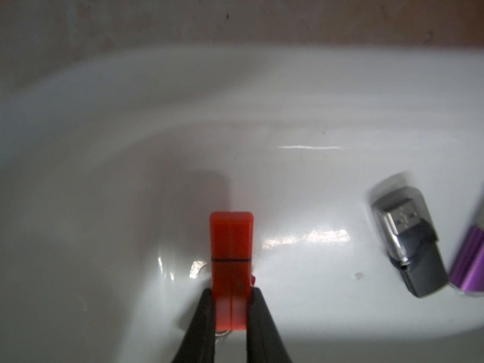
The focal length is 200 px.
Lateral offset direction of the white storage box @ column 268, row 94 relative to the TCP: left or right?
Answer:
right
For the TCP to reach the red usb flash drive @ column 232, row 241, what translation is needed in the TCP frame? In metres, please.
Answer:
left: 0.00 m, then up: 0.03 m, then back: 0.00 m
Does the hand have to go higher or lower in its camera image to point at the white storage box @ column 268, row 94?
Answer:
up
